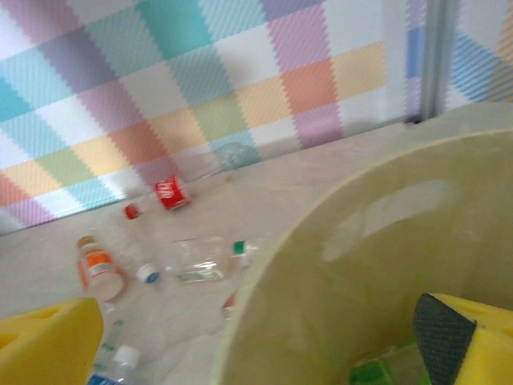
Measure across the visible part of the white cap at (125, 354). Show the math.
True size ≈ 3.2 cm
Edge pixels: (116, 352), (138, 359)
Apparent size = √((138 − 116)² + (359 − 352)²) = 23 px
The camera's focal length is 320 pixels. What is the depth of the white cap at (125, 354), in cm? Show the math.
Depth = focal length × true size / apparent size = 320 × 3.2 / 23 = 44.5 cm
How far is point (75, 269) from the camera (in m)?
0.63
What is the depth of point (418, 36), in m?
0.51
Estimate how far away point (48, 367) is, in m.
0.07
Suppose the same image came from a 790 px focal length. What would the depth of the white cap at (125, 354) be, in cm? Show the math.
Depth = focal length × true size / apparent size = 790 × 3.2 / 23 = 109.9 cm
